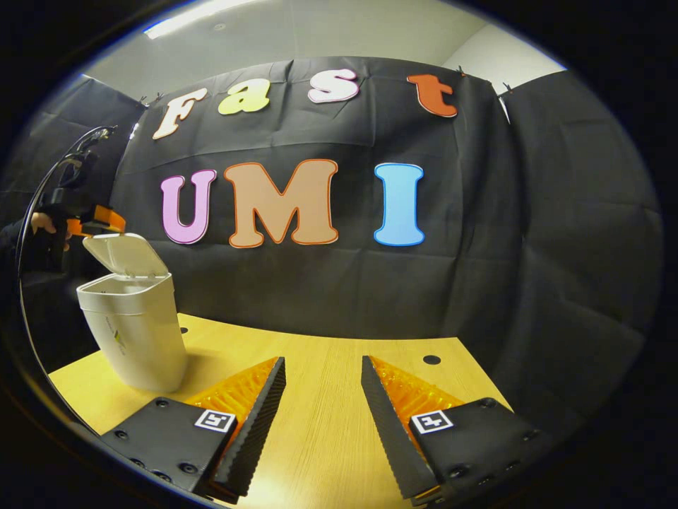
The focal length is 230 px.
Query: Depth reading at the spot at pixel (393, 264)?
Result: 28in
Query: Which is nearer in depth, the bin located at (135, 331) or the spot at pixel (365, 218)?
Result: the bin located at (135, 331)
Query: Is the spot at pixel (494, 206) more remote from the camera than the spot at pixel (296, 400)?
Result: yep
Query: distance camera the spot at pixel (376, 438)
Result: 11in
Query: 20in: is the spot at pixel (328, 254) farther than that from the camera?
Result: yep
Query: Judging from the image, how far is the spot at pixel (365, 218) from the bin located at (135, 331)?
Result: 26in
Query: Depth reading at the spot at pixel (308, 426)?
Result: 12in
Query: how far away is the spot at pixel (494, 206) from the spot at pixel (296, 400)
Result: 34in
